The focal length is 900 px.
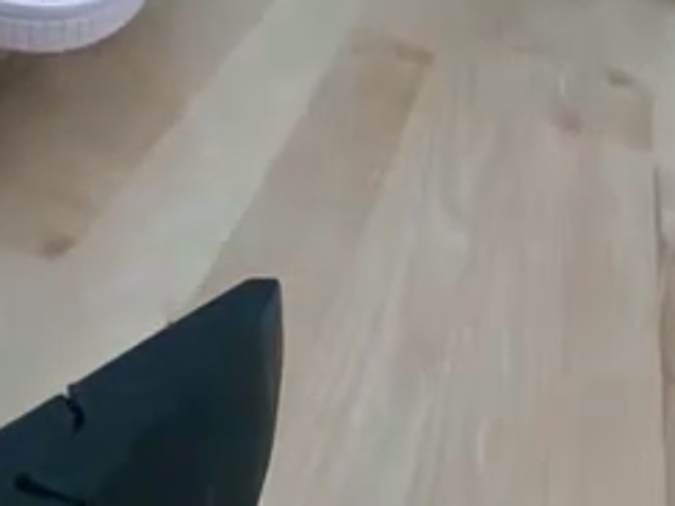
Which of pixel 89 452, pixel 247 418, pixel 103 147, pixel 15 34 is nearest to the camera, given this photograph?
pixel 89 452

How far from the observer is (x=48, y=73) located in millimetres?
401

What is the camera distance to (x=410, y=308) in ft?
1.18

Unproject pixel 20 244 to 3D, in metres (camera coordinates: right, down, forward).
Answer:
(-0.110, -0.004, 0.330)

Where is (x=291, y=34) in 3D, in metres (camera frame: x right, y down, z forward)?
(-0.024, -0.120, 0.488)

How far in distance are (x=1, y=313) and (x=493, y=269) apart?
7.76 inches

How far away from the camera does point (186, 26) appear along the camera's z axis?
464 mm

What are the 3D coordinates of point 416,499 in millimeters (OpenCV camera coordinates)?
(27, 80, 301)

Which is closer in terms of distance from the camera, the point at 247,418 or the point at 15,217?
the point at 247,418

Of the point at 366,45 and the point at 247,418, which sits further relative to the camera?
the point at 366,45

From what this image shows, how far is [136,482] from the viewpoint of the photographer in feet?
0.23

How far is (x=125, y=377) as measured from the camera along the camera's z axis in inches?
3.20

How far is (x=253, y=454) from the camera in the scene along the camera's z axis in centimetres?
9.6

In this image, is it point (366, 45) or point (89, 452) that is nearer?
point (89, 452)

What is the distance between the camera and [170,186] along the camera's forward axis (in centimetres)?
37.2

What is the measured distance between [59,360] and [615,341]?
223mm

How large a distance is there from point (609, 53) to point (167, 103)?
33.3 cm

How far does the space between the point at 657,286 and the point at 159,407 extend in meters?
0.38

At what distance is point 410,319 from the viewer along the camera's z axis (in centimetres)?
35.6

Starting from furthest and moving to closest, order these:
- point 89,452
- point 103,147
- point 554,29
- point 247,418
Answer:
point 554,29 > point 103,147 > point 247,418 > point 89,452

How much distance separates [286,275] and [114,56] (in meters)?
0.15

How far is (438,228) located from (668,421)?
0.419ft

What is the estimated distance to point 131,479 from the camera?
0.225 ft
